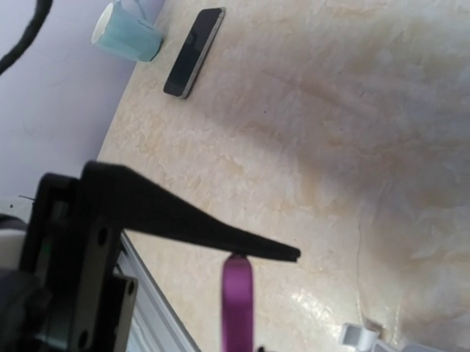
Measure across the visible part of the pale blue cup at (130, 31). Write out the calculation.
True span: about 7.3 cm
Endpoints: (118, 55), (137, 18)
Span in the image = sqrt((137 - 118)^2 + (55 - 18)^2) = 42 px
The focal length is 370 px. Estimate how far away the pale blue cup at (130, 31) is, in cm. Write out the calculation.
Distance = focal length * true span / span in the image = 370 * 7.3 / 42 = 64.3 cm
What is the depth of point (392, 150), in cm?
27.0
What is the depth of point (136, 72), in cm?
73.1
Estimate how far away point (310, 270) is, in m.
0.300
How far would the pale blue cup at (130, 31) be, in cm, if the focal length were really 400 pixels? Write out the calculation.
Distance = focal length * true span / span in the image = 400 * 7.3 / 42 = 69.5 cm
